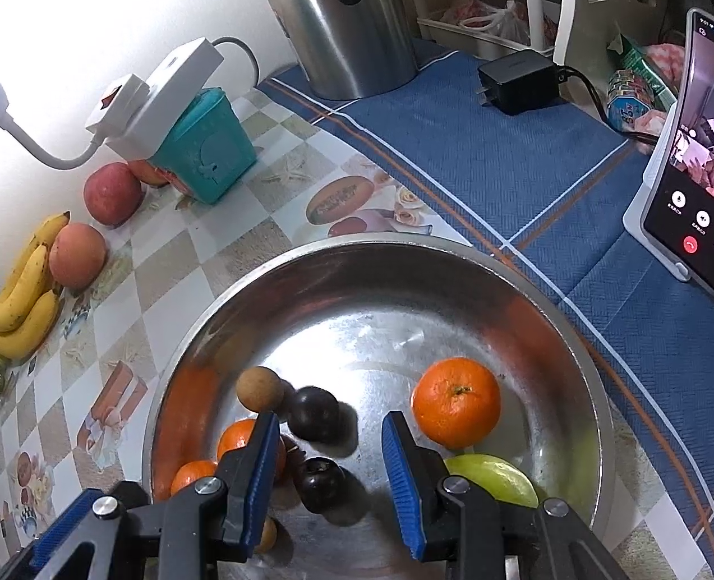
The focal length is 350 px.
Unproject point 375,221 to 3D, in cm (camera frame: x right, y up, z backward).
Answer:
(1.3, 4.5, -22.4)

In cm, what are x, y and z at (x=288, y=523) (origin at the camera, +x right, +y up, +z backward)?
(-3.4, -12.1, -14.7)

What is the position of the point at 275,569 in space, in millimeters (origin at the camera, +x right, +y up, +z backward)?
(-41, -147, -134)

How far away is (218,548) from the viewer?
2.21 inches

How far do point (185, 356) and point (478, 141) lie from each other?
25.8cm

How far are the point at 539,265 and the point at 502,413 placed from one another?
90 millimetres

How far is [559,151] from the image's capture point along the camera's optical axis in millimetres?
222

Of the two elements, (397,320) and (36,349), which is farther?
(36,349)

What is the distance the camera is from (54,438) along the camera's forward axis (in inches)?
8.30

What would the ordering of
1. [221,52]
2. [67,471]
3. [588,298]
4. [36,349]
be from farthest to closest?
[221,52] > [36,349] > [67,471] > [588,298]

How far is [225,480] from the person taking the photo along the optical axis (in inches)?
2.99

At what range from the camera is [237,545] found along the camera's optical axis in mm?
56

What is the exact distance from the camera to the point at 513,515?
0.064 m

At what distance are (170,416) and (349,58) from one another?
33.8cm

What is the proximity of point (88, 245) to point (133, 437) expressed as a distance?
214 mm

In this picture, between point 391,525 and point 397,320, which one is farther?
point 397,320

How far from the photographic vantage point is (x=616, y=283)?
165 mm

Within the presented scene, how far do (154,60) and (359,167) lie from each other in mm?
320

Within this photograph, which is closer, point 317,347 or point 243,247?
point 317,347

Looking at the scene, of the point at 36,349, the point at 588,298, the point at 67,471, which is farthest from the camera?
the point at 36,349

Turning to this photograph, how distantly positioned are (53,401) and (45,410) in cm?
2.1

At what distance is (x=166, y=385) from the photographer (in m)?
0.168

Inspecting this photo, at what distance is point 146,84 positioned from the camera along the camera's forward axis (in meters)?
0.185
